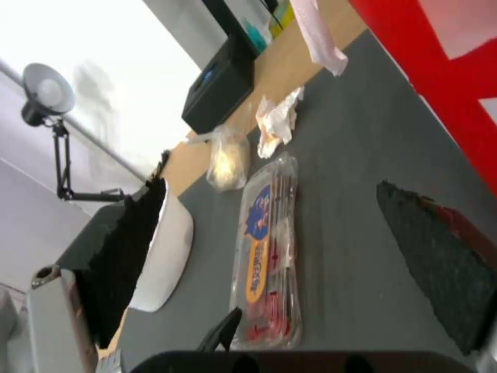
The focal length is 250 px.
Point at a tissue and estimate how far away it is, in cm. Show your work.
Location: (275, 118)
Opposite edges: (256, 115), (294, 126)
Size in the image = √((294 - 256)² + (126 - 115)²) = 40 px
Real size ≈ 6.9 cm
Depth = focal length · real size / size in the image = 250 · 6.9 / 40 = 43.1 cm
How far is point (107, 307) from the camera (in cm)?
7.5
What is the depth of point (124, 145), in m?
1.046
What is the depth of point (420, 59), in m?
0.127
